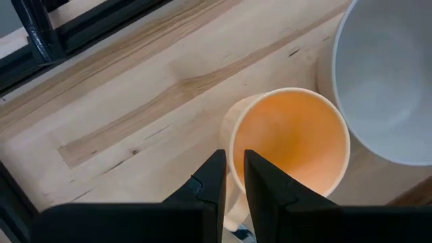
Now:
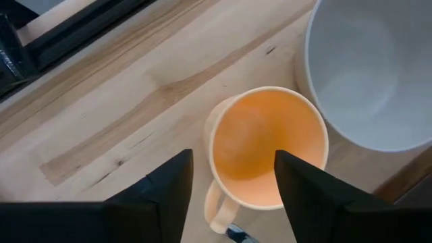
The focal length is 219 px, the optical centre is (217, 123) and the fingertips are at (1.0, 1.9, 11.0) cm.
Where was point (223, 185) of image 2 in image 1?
[240, 183]
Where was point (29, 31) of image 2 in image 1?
[59, 15]
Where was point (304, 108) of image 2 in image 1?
[328, 112]
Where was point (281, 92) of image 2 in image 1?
[306, 94]
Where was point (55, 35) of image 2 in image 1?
[84, 21]
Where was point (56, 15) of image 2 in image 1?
[85, 2]
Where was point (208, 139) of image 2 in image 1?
[230, 137]
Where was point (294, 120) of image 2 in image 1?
[315, 123]
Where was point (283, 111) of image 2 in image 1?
[304, 114]
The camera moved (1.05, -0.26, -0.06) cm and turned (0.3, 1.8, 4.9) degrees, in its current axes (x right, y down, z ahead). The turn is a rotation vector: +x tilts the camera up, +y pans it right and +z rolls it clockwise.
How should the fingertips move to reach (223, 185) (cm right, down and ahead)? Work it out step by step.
Same point in image 1: (240, 183)
Lens distortion: small
Corrected for the turn = (240, 183) rotated by (-0.3, -1.8, -4.9) degrees = (238, 182)
Disparity in x = 238 - 223 = 15 px
Pixels from centre = 238 - 217 = 21 px
Depth = (focal length × move right - pixels from centre × move ahead) / disparity = (219 × 1.05 - 21 × (-0.06)) / 15 = (229.95 - (-1.26)) / 15 = 231.21 / 15 = 15.4 cm
Right of the camera = (x - centre x) × depth / focal length = (223 - 217) × 15.4 / 219 = 0.4 cm
Down from the camera = (y - centre y) × depth / focal length = (185 - 123) × 15.4 / 219 = 4.4 cm
Offset = (right, down, depth) - fingertips = (0.4, 4.4, 15.4) - (1.0, 1.9, 11.0) = (-0.6, 2.5, 4.4) cm
Between the fingers? no
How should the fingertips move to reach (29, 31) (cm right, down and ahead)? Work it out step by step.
Same point in image 1: (59, 15)
Lens distortion: small
Corrected for the turn = (59, 15) rotated by (-0.3, -1.8, -4.9) degrees = (40, 28)
Disparity in x = 40 - 29 = 11 px
Pixels from centre = 40 - 217 = -177 px
Depth = (focal length × move right - pixels from centre × move ahead) / disparity = (219 × 1.05 - (-177) × (-0.06)) / 11 = (229.95 - 10.62) / 11 = 219.33 / 11 = 19.9 cm
Right of the camera ≈ -17.3 cm
Down from the camera ≈ -8.5 cm
Offset = (right, down, depth) - fingertips = (-17.3, -8.5, 19.9) - (1.0, 1.9, 11.0) = (-18.3, -10.4, 8.9) cm
Between the fingers? no
